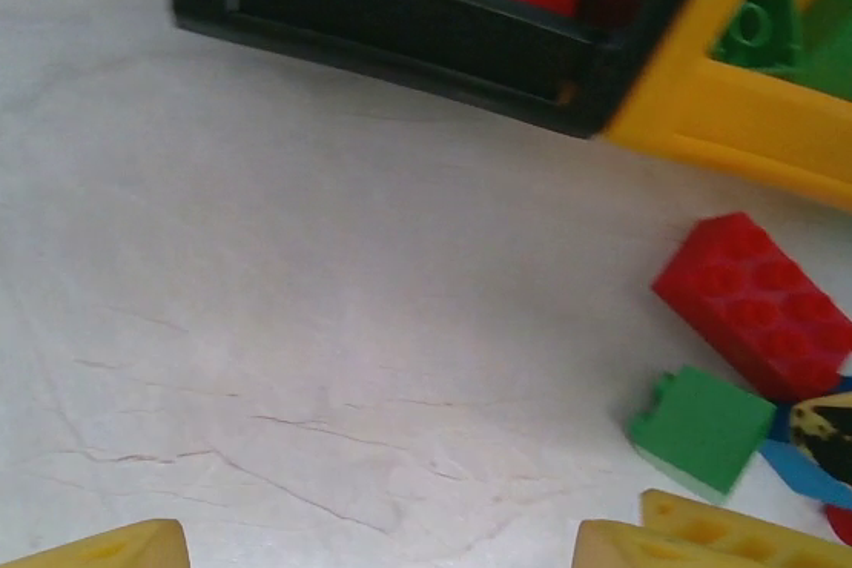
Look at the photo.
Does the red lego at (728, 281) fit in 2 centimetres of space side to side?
No
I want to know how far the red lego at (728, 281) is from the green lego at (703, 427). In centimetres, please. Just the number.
4.8
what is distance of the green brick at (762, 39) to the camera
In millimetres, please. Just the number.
184
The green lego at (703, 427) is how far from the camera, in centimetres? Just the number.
18.1
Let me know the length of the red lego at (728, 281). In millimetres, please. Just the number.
68
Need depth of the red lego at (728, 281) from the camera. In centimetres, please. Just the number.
19.1
